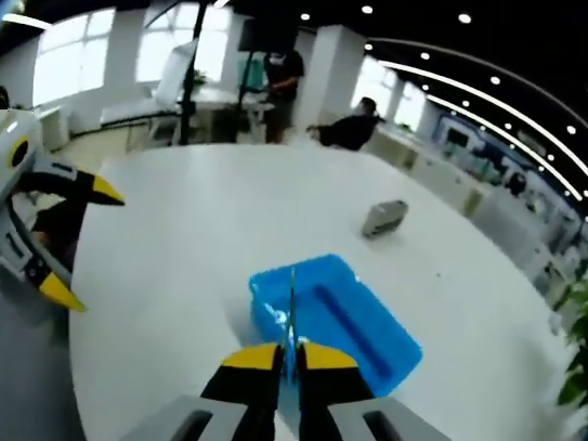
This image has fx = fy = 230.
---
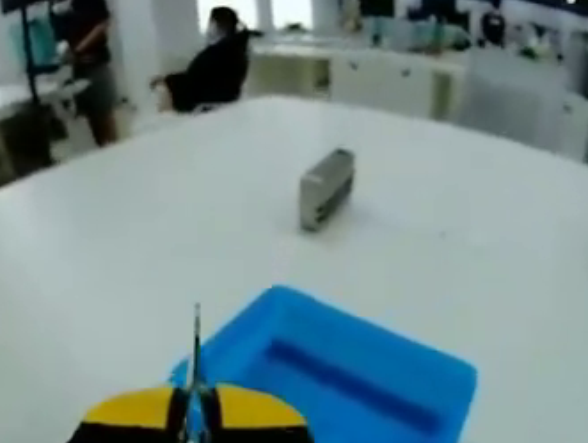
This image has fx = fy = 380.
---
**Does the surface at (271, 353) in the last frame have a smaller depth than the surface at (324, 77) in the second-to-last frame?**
Yes.

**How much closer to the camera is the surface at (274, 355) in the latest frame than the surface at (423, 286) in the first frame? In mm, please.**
66 mm.

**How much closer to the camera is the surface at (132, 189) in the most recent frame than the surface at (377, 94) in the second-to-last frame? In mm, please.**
3938 mm.

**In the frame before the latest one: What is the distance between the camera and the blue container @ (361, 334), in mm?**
245 mm.

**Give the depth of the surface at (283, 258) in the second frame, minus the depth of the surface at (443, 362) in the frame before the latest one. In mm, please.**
184 mm.

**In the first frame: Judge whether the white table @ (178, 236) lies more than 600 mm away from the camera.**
No.

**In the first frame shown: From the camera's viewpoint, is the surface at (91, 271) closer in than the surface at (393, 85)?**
Yes.

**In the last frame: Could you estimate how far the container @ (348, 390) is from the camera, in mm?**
264 mm.

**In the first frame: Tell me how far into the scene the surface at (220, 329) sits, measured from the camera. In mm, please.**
219 mm.

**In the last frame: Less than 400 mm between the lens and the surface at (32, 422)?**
Yes.

